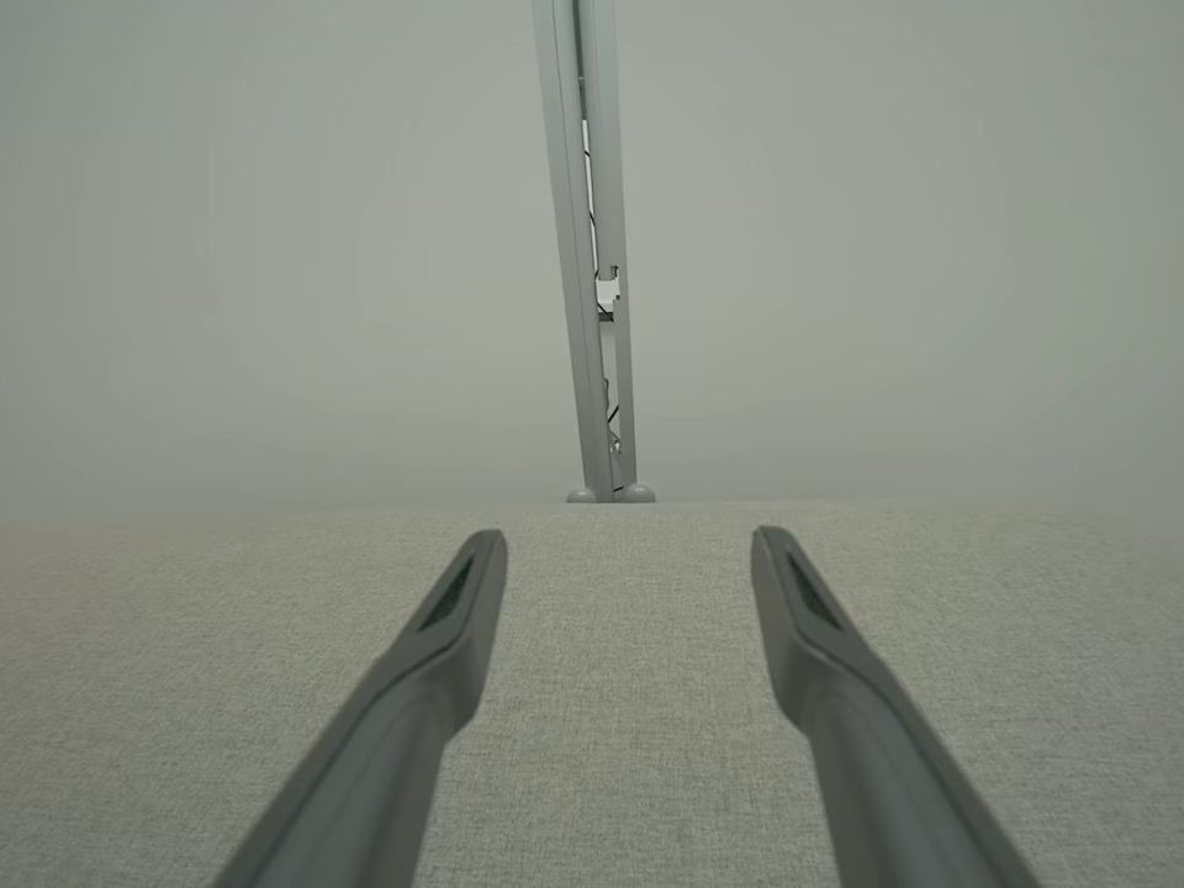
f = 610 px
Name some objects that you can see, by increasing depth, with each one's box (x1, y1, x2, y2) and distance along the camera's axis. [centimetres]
1. grey metal post: [533, 0, 623, 502]; 58.5 cm
2. grey metal post: [576, 0, 654, 502]; 65.0 cm

